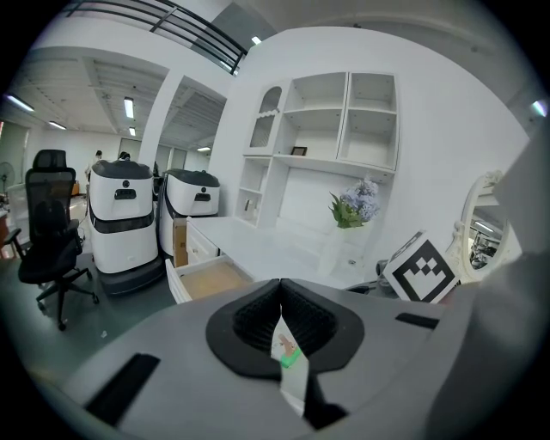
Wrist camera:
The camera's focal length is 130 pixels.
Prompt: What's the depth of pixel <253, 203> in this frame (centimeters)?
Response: 99.0 cm

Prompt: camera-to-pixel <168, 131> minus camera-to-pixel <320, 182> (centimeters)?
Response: 228.3 cm

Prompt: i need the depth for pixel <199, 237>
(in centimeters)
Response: 64.4 cm

